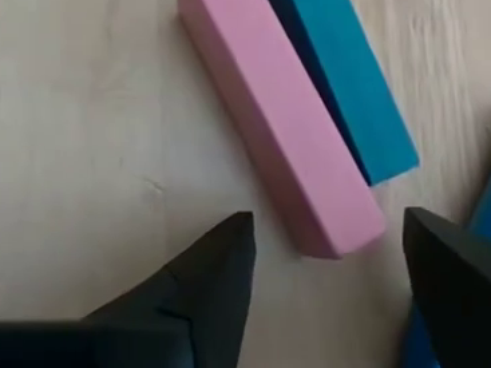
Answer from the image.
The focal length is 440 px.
to line up with the pink bar at (273, 111), should the gripper go left or right?
1: left 2: right
=> 1
what vertical direction in the picture gets the gripper away from the pink bar at (273, 111), down or up?
1: down 2: up
=> 1
Express, in the camera's frame, the shift needed to bring the pink bar at (273, 111) to the location of the teal bar at (327, 38): left/right, up/down, forward/back. Measure in cm.
=> 1.2 centimetres to the right; 1.7 centimetres up; 0.5 centimetres forward.
